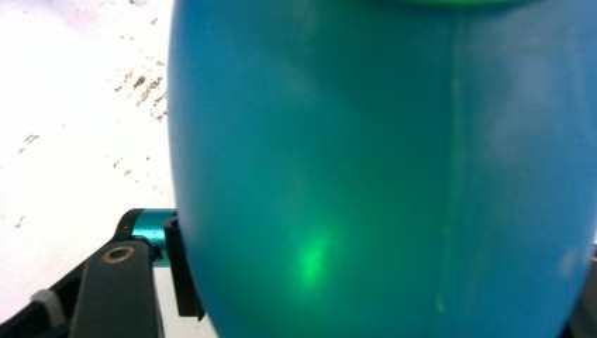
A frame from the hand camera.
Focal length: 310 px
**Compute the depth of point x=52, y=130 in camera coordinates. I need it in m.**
about 0.212 meters

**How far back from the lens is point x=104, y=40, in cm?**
about 24.3 centimeters

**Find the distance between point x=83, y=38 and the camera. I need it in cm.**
about 24.4 centimeters

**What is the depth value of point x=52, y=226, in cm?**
about 18.7 centimeters

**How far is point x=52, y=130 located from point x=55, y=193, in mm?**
about 49 millimeters

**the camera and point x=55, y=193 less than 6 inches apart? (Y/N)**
N

